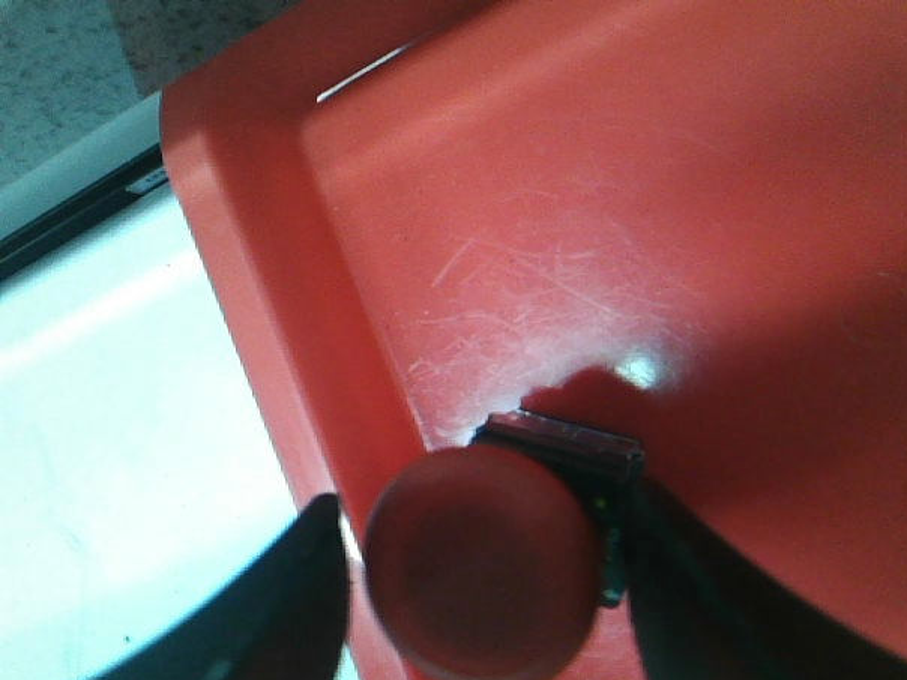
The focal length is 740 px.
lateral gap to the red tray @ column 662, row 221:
Right: 41 mm
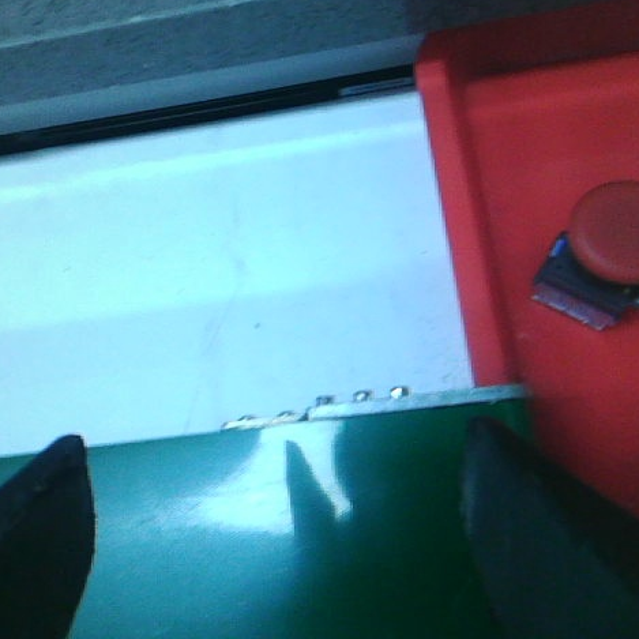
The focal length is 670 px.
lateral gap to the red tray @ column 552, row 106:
Right: 134 mm
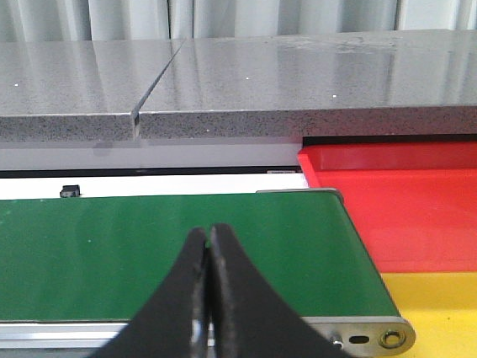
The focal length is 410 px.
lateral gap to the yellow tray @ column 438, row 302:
Right: 184 mm
